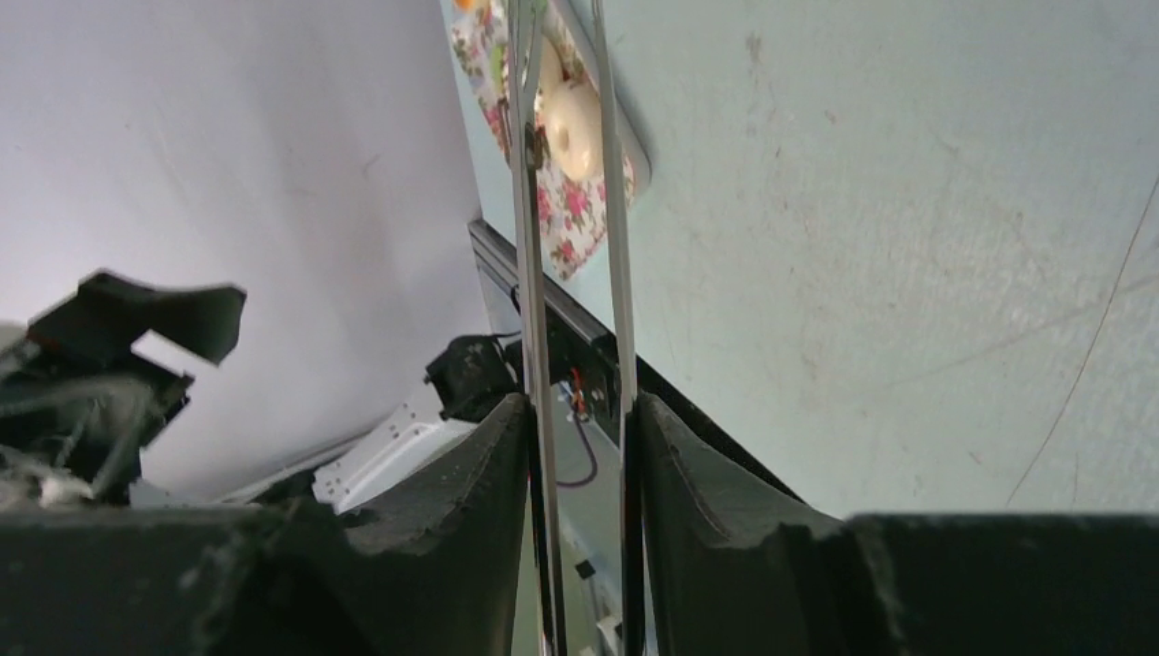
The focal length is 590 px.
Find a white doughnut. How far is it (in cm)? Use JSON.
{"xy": [573, 103], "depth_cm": 40.2}
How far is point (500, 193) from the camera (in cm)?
70.0
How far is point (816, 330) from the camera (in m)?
0.318
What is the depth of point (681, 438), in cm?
10.7
